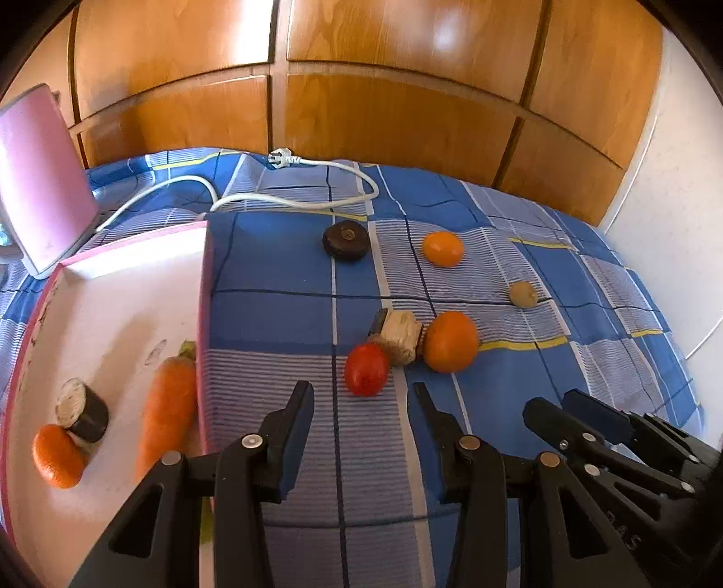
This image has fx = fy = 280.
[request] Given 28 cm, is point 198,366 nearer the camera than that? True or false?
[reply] true
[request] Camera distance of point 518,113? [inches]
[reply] around 12.2 in
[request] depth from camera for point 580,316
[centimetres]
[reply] around 23.3 cm
